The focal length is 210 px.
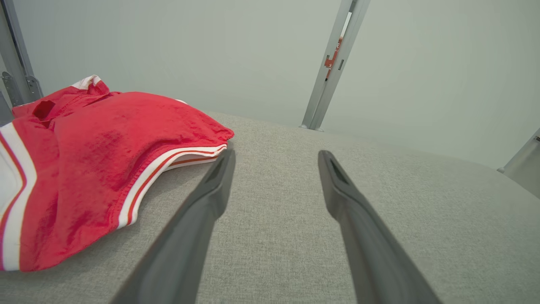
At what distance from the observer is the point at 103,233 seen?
0.16m

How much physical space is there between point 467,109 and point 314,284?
0.96m

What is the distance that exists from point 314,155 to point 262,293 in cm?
24.1

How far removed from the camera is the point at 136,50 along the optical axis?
0.65m

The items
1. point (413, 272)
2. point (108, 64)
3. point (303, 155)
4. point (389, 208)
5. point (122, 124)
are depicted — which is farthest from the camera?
point (108, 64)

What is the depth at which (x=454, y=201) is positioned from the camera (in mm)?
347

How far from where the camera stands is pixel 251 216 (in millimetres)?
235

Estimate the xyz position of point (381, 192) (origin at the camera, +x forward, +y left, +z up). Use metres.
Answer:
(0.320, -0.175, -0.076)

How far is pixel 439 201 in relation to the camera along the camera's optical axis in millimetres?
334

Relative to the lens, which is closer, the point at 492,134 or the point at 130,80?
the point at 130,80

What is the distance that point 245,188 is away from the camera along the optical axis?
0.876ft

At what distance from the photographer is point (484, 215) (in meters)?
0.33

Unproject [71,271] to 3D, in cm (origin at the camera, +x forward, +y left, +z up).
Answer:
(15.9, 16.4, -10.6)

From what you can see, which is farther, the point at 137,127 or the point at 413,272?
the point at 137,127

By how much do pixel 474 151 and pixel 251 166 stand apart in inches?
43.19

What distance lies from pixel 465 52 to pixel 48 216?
104.1 centimetres

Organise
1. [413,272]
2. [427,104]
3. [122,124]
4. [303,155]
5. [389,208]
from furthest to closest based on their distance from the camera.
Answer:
[427,104] → [303,155] → [389,208] → [122,124] → [413,272]

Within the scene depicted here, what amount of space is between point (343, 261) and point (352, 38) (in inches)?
25.65

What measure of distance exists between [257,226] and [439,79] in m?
0.85

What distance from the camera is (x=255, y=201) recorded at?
0.25 metres

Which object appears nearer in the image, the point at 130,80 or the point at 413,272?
the point at 413,272

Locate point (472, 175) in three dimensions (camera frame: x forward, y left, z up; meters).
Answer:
(0.465, -0.478, -0.074)

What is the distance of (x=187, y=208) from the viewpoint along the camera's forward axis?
0.230 feet
